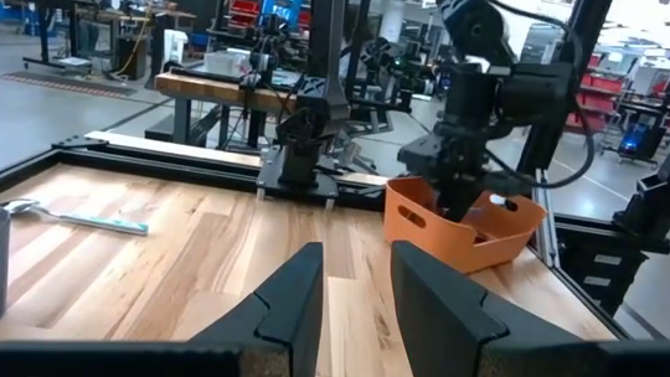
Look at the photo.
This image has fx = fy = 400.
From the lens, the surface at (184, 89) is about 1.57 metres away.
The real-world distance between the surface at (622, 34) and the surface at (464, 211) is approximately 5.41 metres.
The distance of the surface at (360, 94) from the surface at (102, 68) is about 4.65 metres.
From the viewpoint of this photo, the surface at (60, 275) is 0.36 metres away.
